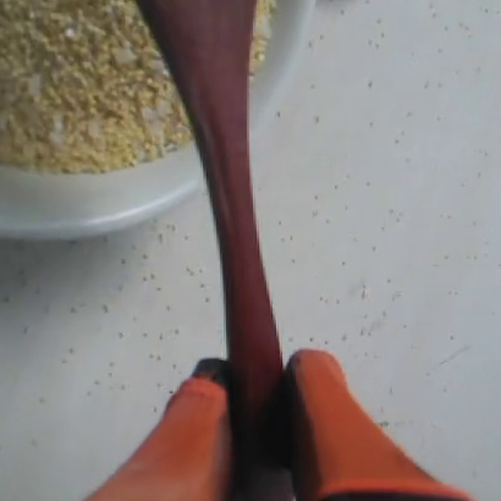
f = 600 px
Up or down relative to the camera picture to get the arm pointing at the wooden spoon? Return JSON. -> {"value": "up"}
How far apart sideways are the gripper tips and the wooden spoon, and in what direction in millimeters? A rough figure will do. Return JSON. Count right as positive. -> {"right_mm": -10}
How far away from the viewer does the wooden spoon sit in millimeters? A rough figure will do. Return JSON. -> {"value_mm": 91}
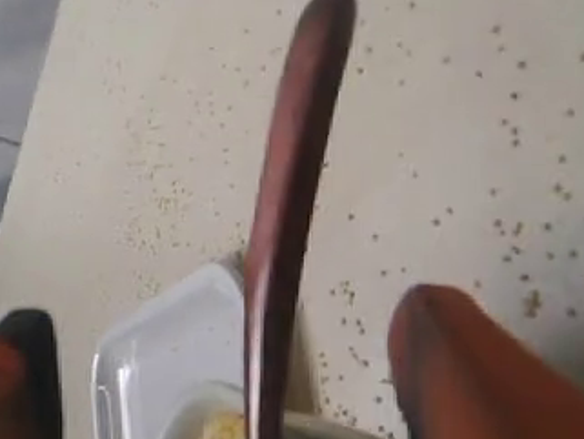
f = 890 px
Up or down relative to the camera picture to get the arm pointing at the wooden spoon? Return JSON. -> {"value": "down"}
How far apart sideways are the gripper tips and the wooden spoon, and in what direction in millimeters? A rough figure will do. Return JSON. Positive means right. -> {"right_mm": 6}
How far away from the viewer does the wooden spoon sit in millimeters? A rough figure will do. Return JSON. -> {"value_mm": 145}
